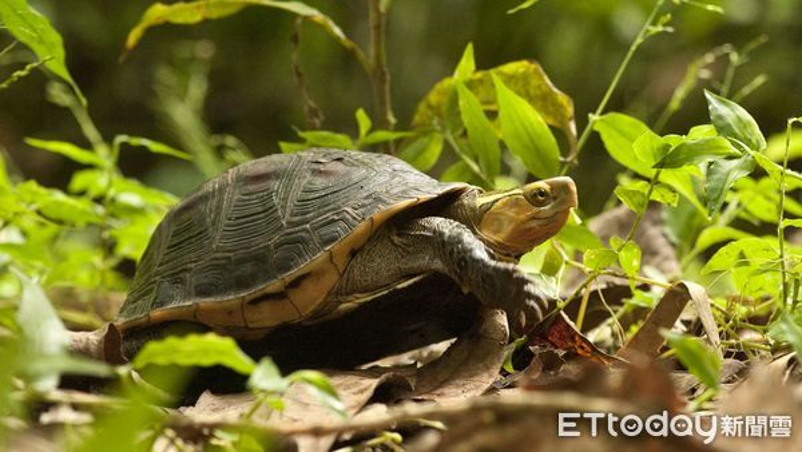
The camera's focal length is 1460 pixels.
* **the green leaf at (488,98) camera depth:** 70.5 cm
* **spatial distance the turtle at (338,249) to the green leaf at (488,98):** 16.3 cm
